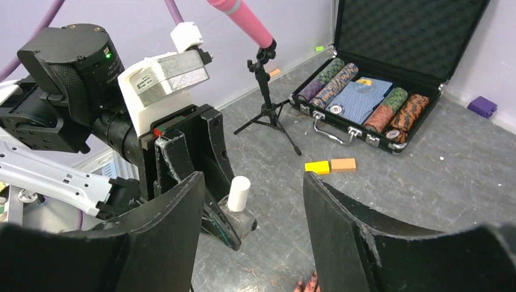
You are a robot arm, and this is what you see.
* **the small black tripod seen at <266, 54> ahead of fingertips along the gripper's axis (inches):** 15.4
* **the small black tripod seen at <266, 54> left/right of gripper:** right
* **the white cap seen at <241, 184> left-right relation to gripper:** left
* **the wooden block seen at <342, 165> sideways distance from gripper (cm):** right: 18.4
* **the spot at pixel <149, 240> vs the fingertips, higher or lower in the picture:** lower
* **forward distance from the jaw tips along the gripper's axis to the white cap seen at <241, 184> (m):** 0.032
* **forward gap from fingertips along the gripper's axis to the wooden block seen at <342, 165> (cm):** 23.9
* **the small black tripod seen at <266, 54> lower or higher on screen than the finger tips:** higher
